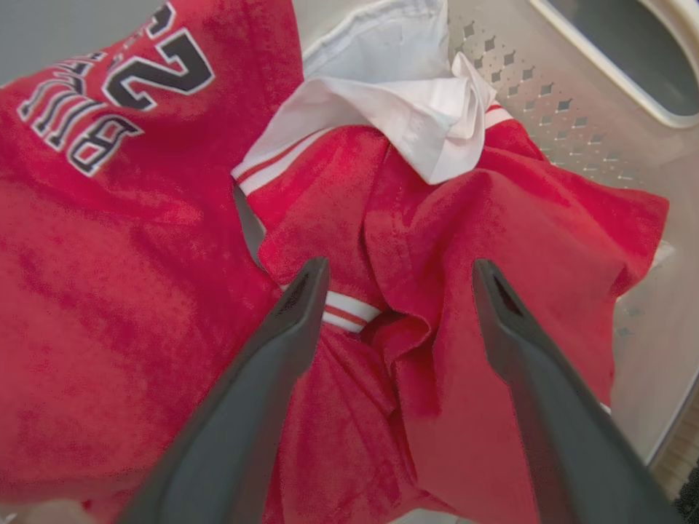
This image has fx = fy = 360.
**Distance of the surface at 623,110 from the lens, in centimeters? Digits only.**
14.3

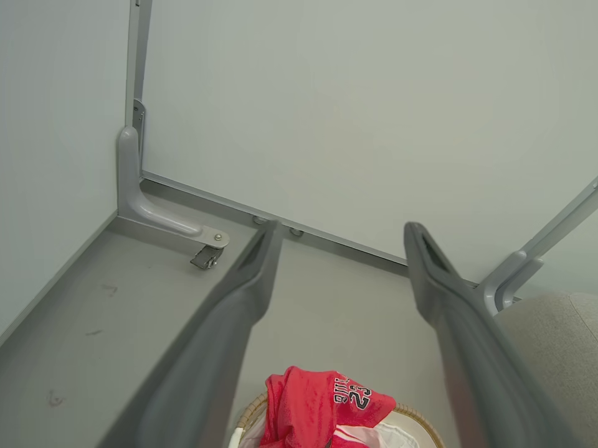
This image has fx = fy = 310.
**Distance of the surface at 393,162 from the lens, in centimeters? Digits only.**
62.3

